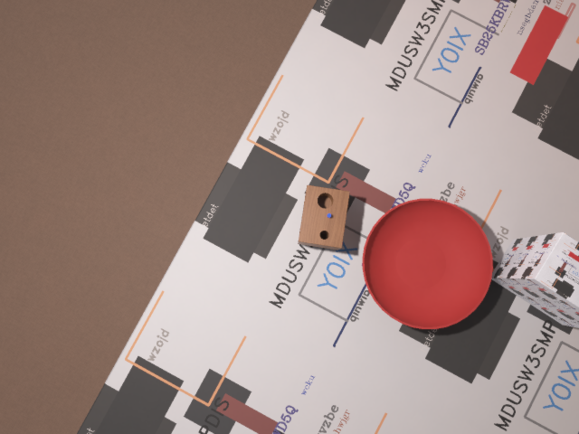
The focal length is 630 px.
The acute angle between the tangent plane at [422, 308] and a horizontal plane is 35°.
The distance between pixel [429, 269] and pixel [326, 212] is 0.198 m.
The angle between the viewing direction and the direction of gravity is 5°.
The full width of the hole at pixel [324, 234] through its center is 0.014 m.
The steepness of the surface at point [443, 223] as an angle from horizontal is 36°.
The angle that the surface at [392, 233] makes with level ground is 32°.
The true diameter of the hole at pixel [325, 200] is 0.023 m.
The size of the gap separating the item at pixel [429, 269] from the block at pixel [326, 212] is 0.034 m.
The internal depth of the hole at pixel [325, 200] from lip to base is 0.037 m.
